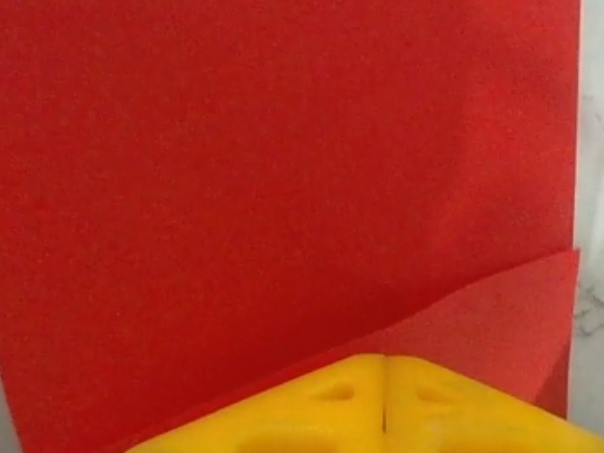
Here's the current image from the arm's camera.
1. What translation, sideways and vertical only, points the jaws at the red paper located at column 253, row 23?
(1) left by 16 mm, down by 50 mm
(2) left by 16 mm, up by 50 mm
2
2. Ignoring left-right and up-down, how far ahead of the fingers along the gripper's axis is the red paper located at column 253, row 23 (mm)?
11 mm
